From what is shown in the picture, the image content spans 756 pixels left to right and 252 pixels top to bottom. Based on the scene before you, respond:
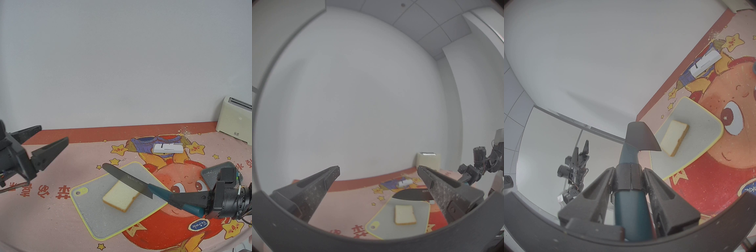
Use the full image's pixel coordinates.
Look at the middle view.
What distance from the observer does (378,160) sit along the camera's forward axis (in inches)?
23.28

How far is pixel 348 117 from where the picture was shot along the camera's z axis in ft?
1.61

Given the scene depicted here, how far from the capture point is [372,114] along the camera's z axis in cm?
57.6

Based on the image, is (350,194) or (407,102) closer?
(350,194)

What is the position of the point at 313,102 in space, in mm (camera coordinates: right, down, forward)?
(-352, -131, 390)

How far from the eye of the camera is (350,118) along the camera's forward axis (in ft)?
1.64

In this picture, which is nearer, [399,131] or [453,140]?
[399,131]

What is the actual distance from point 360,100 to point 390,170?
23.04 inches

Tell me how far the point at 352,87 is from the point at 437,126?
1172 mm

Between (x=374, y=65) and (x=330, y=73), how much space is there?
1.156ft

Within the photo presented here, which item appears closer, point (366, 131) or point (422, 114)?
point (366, 131)

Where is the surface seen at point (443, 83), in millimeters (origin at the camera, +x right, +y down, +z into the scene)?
(1280, -822, 1330)

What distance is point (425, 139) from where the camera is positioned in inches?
35.86

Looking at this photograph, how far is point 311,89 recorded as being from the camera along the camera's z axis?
1.246ft

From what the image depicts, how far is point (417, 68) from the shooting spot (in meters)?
0.90

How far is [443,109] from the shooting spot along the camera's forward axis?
1.23m

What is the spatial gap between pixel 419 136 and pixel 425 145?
0.586ft

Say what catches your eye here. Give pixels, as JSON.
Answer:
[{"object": "ceiling", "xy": [428, 23]}]
